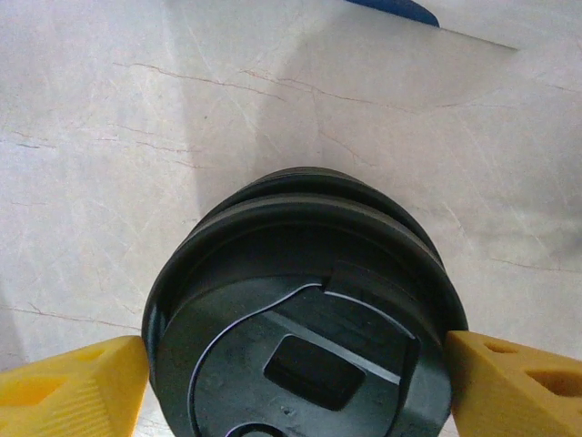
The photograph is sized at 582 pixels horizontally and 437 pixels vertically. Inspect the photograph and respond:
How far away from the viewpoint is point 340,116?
0.150 metres

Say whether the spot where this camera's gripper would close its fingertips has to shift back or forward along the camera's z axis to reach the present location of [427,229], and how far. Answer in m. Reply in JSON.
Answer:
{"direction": "forward", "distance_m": 0.066}

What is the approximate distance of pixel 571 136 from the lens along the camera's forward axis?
148 mm

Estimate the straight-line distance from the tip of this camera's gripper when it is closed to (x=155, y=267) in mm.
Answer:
97

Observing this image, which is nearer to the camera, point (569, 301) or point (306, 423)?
point (306, 423)

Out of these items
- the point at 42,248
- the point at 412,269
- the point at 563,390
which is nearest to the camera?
the point at 563,390

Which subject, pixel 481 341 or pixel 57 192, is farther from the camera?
pixel 57 192

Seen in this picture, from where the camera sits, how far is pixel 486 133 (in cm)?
15.0

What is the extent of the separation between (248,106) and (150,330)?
0.319ft

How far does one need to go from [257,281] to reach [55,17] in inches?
5.89

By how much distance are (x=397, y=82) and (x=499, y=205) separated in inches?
2.74

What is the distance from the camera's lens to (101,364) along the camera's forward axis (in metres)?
0.075

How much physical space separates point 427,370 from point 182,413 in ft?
0.210

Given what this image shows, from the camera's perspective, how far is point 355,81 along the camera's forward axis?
14.7 centimetres

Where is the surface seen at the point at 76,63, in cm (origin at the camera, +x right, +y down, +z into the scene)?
(-8.9, -6.6, 15.0)

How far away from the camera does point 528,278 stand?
0.528ft

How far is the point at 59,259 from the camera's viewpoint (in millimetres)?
168

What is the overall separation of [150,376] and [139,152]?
9.7cm

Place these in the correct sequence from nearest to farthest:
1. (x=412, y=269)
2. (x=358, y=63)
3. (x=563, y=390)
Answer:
(x=563, y=390)
(x=412, y=269)
(x=358, y=63)

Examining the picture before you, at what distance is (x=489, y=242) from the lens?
0.158m

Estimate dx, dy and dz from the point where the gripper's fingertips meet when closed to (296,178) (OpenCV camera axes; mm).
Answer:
(2, -47, 16)

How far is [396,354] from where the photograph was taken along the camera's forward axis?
0.080 meters

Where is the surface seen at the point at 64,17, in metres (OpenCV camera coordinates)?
(-0.092, -0.084, 0.147)

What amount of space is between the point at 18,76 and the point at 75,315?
0.111 metres

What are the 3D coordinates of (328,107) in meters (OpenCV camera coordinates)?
(0.018, -0.047, 0.150)

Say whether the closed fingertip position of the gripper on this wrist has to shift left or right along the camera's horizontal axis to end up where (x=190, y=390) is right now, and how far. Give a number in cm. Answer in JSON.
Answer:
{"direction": "left", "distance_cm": 2.6}
